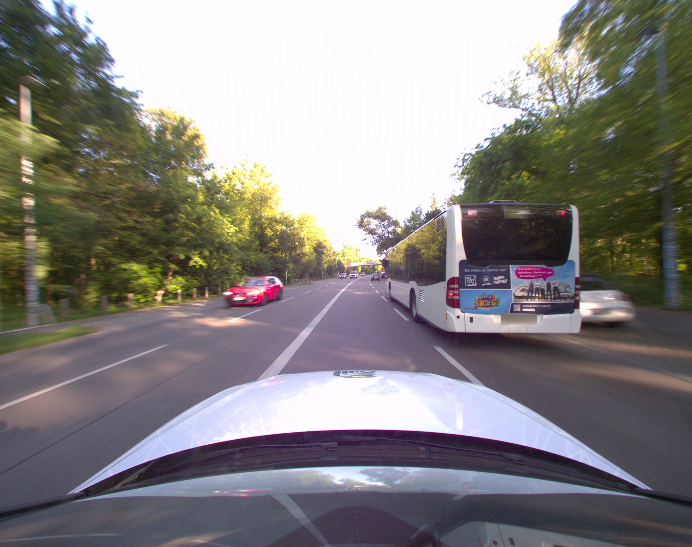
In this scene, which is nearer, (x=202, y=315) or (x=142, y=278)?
(x=202, y=315)

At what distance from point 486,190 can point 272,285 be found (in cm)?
1300

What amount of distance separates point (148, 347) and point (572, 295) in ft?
27.5

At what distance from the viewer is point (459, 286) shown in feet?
14.7

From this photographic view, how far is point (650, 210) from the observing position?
1018 cm

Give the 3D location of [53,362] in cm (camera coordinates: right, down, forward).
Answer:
(-560, 167, 487)

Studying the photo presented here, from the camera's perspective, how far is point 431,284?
6057mm

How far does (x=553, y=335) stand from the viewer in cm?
425

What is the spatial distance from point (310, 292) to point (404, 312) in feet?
40.0

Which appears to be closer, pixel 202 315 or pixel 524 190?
pixel 524 190

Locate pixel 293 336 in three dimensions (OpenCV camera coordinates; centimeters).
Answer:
(-140, 155, 630)

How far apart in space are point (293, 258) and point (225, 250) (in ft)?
58.0

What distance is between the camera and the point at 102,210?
12.4 metres

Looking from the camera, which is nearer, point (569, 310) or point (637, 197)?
point (569, 310)

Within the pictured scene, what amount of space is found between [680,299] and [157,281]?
23.1 m

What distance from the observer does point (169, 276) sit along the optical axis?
1890 centimetres

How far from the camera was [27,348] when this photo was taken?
5.90 metres

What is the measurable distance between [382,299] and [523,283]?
35.3 feet

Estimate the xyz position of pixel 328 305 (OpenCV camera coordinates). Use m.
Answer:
(-1.09, 1.59, 12.41)

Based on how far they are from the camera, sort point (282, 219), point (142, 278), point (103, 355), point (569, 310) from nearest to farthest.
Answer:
point (569, 310) → point (103, 355) → point (142, 278) → point (282, 219)

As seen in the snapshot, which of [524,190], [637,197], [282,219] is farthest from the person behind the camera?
[282,219]

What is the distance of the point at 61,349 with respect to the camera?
18.7 ft

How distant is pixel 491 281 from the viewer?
14.0 ft
